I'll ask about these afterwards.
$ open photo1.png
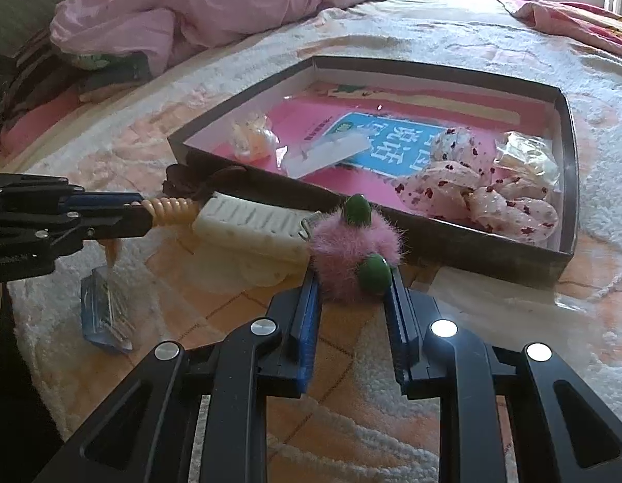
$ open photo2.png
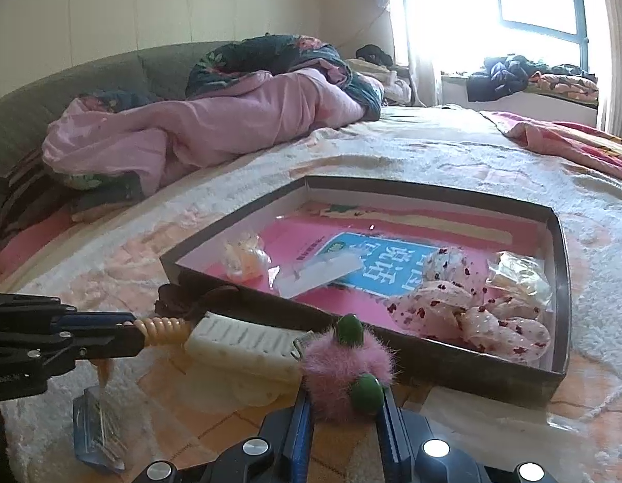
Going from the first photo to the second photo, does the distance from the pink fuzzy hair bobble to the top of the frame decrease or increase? increase
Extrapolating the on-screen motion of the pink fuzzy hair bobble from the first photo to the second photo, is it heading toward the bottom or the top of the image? the bottom
